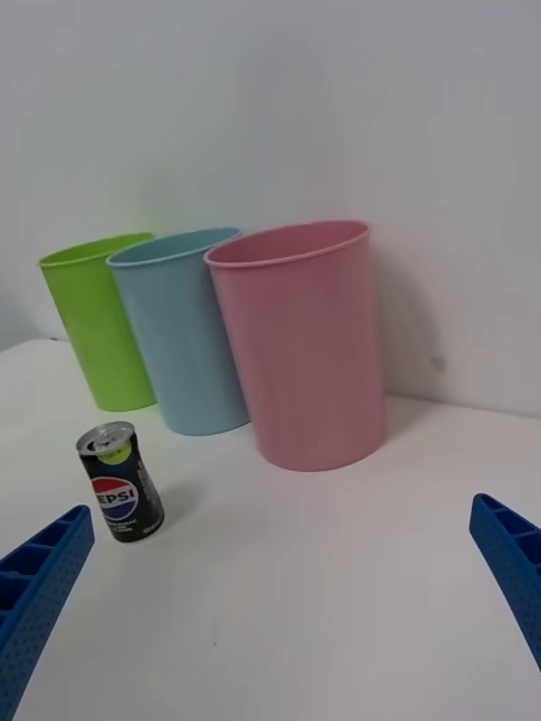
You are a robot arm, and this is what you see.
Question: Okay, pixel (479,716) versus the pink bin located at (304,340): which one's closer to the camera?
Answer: The nearer one is pixel (479,716).

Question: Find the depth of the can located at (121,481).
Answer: 44.8 centimeters or so.

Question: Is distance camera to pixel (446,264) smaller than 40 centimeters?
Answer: no

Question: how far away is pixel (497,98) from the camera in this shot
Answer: I'd estimate 43.8 centimeters.

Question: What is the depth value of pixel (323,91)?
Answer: 52.9 centimeters or so.

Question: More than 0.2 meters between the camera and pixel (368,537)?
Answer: yes

